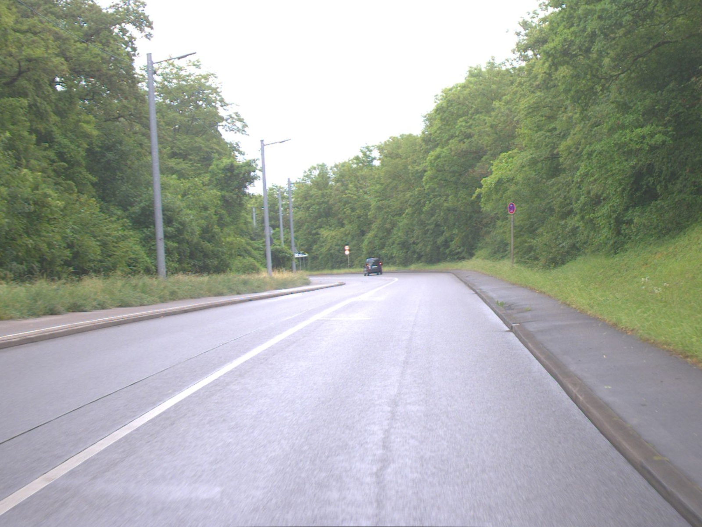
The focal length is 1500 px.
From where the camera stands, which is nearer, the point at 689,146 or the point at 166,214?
the point at 689,146

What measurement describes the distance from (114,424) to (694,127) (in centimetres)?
3833

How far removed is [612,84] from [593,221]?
933 cm

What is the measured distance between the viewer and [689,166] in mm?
46449

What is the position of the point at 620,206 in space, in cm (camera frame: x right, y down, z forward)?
(903, -190, 5044)

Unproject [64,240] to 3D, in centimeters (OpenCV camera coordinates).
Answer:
(-949, -76, 4982)

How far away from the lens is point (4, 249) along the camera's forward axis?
40.9 metres

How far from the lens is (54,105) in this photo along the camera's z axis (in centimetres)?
5919

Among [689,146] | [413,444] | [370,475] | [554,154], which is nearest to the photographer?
[370,475]

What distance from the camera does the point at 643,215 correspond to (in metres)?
49.5

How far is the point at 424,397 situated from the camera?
14.4 m

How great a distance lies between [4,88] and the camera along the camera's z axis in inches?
1991

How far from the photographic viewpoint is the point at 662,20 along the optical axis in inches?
2003

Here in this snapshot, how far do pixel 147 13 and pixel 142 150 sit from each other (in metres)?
6.51

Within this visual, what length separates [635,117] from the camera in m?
45.0

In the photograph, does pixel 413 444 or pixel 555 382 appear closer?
pixel 413 444

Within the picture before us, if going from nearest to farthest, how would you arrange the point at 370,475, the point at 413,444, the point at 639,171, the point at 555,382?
the point at 370,475, the point at 413,444, the point at 555,382, the point at 639,171

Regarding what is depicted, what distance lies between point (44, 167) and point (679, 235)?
22.7 meters

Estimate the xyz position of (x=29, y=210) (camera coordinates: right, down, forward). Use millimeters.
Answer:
(-9523, -1567, 44537)

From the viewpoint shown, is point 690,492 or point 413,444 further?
point 413,444

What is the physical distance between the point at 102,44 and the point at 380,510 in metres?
62.2

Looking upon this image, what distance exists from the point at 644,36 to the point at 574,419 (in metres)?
40.2

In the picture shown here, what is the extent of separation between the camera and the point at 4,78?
5013 centimetres
